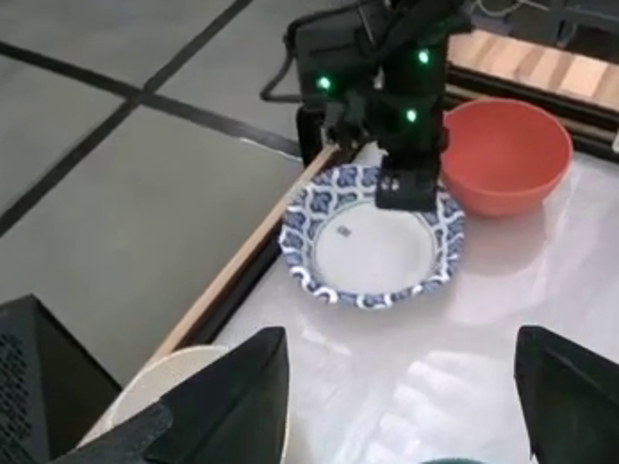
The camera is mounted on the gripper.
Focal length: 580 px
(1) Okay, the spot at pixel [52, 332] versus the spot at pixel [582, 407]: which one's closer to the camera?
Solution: the spot at pixel [582, 407]
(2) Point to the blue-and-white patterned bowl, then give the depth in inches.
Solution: [370, 250], 25.6 inches
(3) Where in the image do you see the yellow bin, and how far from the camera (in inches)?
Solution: I can't see the yellow bin here.
